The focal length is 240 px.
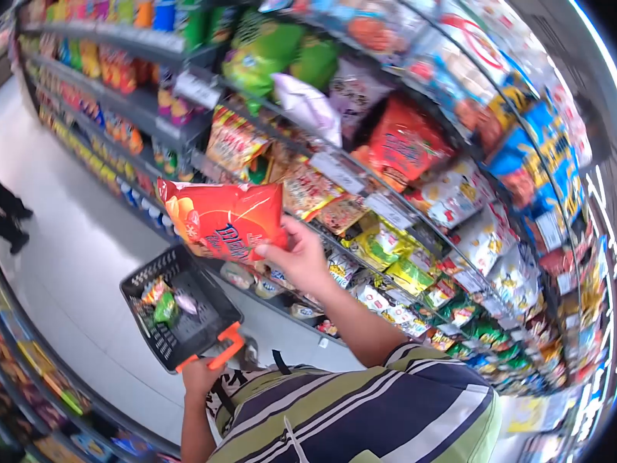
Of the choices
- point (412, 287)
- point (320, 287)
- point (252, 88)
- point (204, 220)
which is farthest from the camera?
point (412, 287)

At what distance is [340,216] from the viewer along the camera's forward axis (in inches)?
26.76

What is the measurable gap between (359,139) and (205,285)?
3.969 ft

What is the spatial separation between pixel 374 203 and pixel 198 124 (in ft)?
1.836

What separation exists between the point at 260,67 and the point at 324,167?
0.239m

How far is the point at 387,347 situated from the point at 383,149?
376 mm

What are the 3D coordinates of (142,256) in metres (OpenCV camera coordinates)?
(-0.940, 0.143, 1.101)

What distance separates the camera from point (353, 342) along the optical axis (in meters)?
0.386

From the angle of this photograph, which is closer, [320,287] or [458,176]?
[320,287]

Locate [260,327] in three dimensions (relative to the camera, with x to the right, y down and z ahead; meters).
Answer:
(-0.284, 0.580, 1.329)

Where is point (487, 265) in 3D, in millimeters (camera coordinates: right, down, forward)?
(448, 83, 463)

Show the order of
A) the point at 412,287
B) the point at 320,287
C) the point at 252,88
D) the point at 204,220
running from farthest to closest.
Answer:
1. the point at 412,287
2. the point at 252,88
3. the point at 320,287
4. the point at 204,220

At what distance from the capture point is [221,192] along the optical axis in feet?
0.941

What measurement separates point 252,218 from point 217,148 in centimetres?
36.1

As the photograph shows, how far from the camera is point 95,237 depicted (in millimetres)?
966

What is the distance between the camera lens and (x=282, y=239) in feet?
1.159

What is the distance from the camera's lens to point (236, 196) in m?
0.285

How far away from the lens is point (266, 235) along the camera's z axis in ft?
1.021

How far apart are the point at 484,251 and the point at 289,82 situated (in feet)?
1.786

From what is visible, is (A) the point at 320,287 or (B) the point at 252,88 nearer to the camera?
(A) the point at 320,287

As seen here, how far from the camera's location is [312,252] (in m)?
0.356

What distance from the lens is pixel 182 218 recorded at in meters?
0.285
